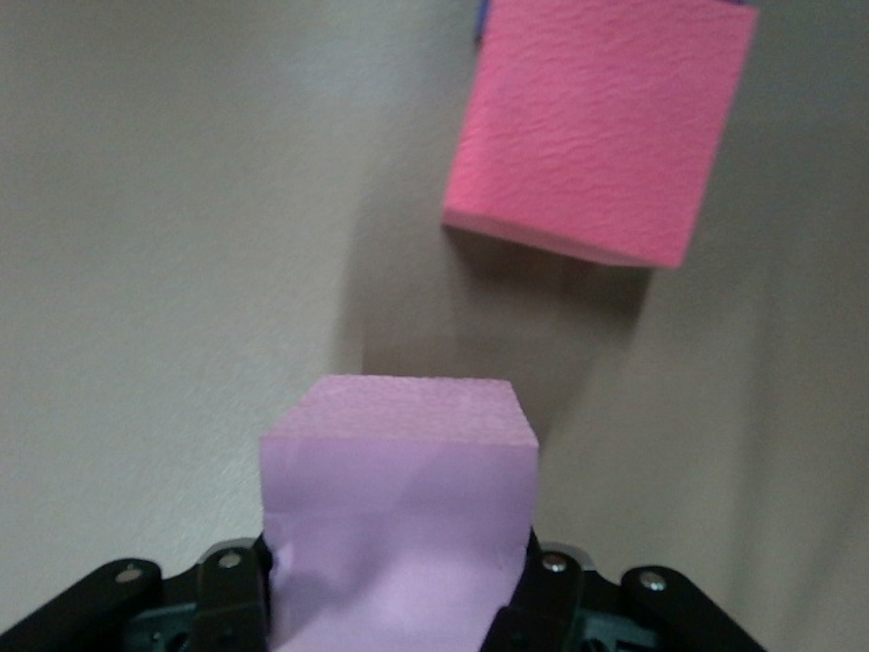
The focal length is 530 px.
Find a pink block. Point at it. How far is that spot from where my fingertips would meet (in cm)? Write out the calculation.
Where the fingertips would meet: at (405, 530), depth ≈ 16.4 cm
Pink block: at (595, 118), depth ≈ 12.2 cm
Forward = object depth − fingertip depth = 12.2 − 16.4 = -4.2 cm
Right of the fingertips ≈ 4.7 cm
Down from the fingertips ≈ -11.2 cm
Distance = √(forward² + right² + down²) = √((-4.2)² + 4.7² + (-11.2)²) = 12.9 cm
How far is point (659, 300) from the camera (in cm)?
18.5
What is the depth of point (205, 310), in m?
0.19
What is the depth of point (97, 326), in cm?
18.6
